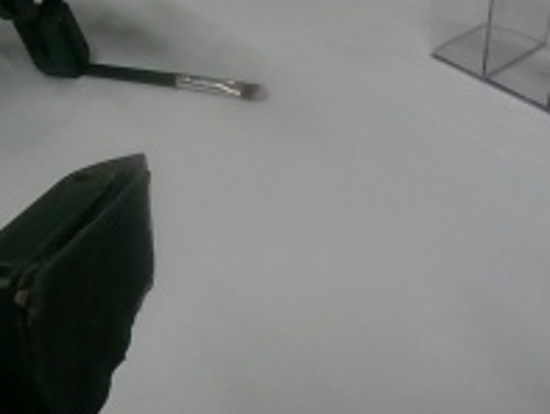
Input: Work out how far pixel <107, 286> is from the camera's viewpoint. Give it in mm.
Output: 80 millimeters.
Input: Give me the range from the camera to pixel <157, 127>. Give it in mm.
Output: 323 millimeters.
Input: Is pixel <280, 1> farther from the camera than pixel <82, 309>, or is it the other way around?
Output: Pixel <280, 1>.
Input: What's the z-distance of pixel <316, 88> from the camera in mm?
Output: 334 millimeters.
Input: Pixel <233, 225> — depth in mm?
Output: 263 millimeters.
